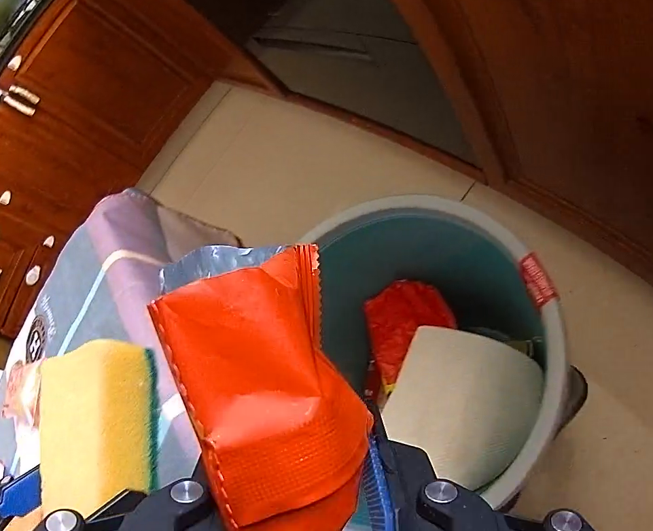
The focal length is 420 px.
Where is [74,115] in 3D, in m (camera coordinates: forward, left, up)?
(1.094, 0.787, 0.497)

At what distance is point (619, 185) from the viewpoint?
35.5cm

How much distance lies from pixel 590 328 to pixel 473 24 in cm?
46.6

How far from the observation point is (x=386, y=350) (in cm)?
36.8

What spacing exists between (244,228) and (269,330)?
3.221 feet

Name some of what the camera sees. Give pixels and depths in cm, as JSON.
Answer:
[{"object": "crumpled snack wrapper", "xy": [272, 416], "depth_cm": 7.4}, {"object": "teal trash bin", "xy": [548, 307], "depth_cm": 20.2}, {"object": "red packet", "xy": [405, 321], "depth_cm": 35.4}, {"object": "pale curved sheet", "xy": [463, 402], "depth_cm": 26.9}]

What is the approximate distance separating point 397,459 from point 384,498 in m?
0.014

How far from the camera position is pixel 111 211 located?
1.543 ft

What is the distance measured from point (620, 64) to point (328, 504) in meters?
0.331

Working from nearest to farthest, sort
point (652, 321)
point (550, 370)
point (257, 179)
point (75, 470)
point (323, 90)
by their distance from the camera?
point (75, 470) < point (550, 370) < point (652, 321) < point (323, 90) < point (257, 179)

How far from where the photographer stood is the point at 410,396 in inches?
11.71

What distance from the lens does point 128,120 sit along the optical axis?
1222 mm

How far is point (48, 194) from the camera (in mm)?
1159

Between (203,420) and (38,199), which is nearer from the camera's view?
(203,420)

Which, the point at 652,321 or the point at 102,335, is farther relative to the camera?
the point at 652,321

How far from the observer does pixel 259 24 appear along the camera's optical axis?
0.647 m

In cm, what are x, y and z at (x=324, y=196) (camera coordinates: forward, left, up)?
(92.5, 0.4, 15.5)

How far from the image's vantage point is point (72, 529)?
5.6 centimetres
